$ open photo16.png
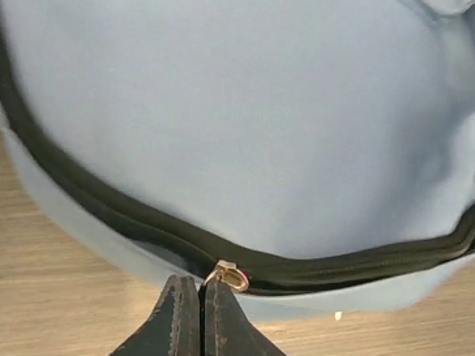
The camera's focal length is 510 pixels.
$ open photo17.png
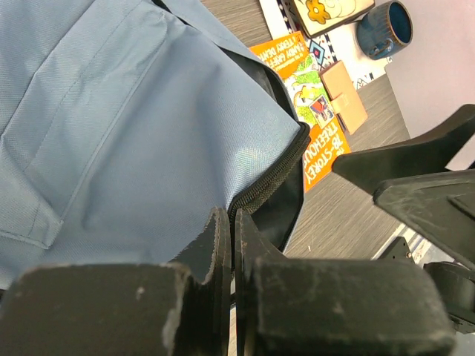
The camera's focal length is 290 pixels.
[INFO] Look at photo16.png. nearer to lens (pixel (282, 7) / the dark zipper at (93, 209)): dark zipper at (93, 209)
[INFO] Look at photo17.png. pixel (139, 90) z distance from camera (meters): 0.251
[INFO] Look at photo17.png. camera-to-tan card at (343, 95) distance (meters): 0.451
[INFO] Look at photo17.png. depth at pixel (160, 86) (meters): 0.247
